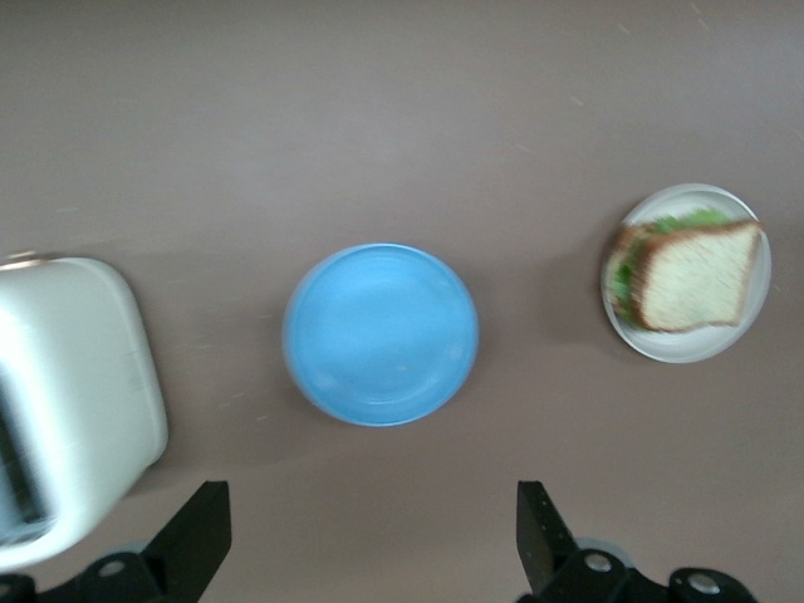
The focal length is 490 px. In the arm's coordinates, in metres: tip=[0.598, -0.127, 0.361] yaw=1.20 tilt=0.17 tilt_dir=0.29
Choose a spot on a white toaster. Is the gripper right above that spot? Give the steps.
White toaster: pixel (82, 408)
Where the gripper would land: (360, 290)
Offset right in the picture ≈ -0.223 m
Offset up in the picture ≈ -0.062 m
Picture right, in the arm's axes = (cos(yaw), sin(yaw)) = (cos(1.20), sin(1.20)) = (0.362, 0.932)
Picture up, in the arm's axes = (-sin(yaw), cos(yaw)) = (-0.932, 0.362)
Move = offset right × picture right + offset up × picture up = -0.223 × (0.362, 0.932) + (-0.062) × (-0.932, 0.362) = (-0.023, -0.230) m
Goal = tip + move = (0.598, -0.127) + (-0.023, -0.230) = (0.575, -0.357) m
Length of the move = √((-0.023)² + (-0.230)²) = 0.231 m
Lined up (within 0.02 m)? 0.231 ≥ 0.02, so no
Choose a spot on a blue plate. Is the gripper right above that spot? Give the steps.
Blue plate: pixel (381, 333)
Where the gripper would land: (360, 290)
Offset right in the picture ≈ 0.021 m
Offset up in the picture ≈ -0.049 m
Picture right, in the arm's axes = (cos(yaw), sin(yaw)) = (cos(1.20), sin(1.20)) = (0.362, 0.932)
Picture up, in the arm's axes = (-sin(yaw), cos(yaw)) = (-0.932, 0.362)
Move = offset right × picture right + offset up × picture up = 0.021 × (0.362, 0.932) + (-0.049) × (-0.932, 0.362) = (0.053, 0.002) m
Goal = tip + move = (0.598, -0.127) + (0.053, 0.002) = (0.651, -0.125) m
Length of the move = √(0.053² + 0.002²) = 0.053 m
Lined up (within 0.02 m)? 0.053 ≥ 0.02, so no
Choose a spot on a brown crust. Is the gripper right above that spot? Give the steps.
Brown crust: pixel (655, 244)
Where the gripper would land: (360, 290)
Offset right in the picture ≈ 0.286 m
Offset up in the picture ≈ 0.048 m
Picture right, in the arm's axes = (cos(yaw), sin(yaw)) = (cos(1.20), sin(1.20)) = (0.362, 0.932)
Picture up, in the arm's axes = (-sin(yaw), cos(yaw)) = (-0.932, 0.362)
Move = offset right × picture right + offset up × picture up = 0.286 × (0.362, 0.932) + 0.048 × (-0.932, 0.362) = (0.059, 0.284) m
Goal = tip + move = (0.598, -0.127) + (0.059, 0.284) = (0.657, 0.157) m
Length of the move = √(0.059² + 0.284²) = 0.290 m
Lined up (within 0.02 m)? 0.290 ≥ 0.02, so no
